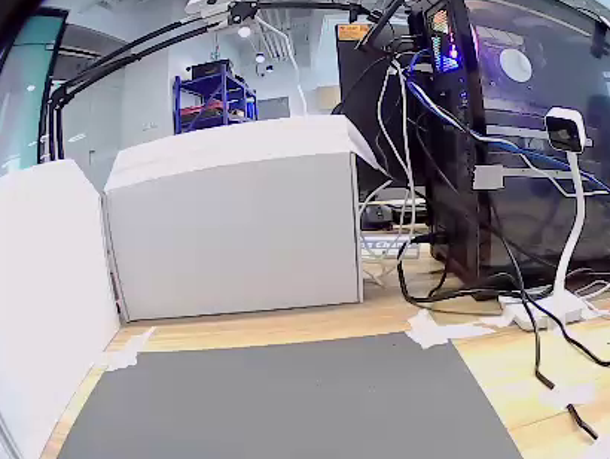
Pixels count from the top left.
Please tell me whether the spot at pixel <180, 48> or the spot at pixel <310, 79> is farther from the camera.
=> spot at pixel <310, 79>
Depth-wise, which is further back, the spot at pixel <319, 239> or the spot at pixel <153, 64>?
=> spot at pixel <153, 64>
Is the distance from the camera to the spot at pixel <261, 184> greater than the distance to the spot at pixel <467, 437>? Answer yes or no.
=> yes
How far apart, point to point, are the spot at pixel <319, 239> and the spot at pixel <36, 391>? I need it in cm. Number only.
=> 39.6
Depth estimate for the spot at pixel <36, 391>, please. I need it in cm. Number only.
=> 27.9
